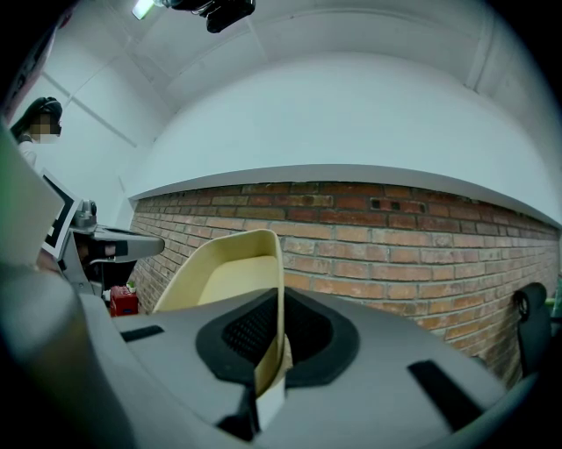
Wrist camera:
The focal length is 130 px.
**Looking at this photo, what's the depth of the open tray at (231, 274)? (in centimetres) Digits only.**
15.9

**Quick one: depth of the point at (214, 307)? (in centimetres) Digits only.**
6.6

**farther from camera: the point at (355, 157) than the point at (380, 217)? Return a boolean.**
False

